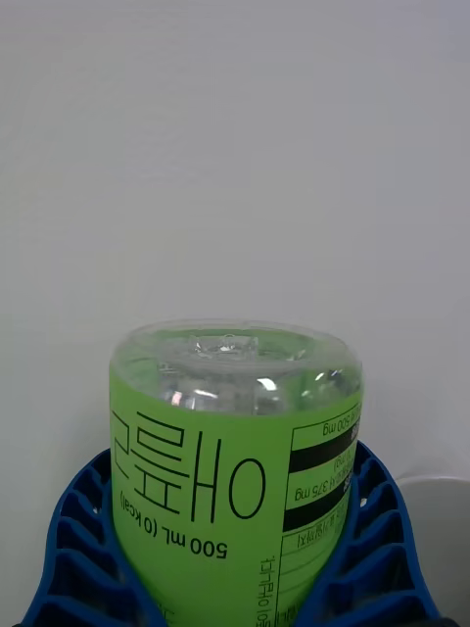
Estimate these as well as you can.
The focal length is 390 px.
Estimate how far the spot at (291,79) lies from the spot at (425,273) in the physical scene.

17.1 centimeters.

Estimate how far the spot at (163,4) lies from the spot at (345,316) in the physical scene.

21.2 centimeters.

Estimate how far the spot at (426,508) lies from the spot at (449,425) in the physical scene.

7.8 centimeters.

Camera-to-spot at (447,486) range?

33.8 centimeters.

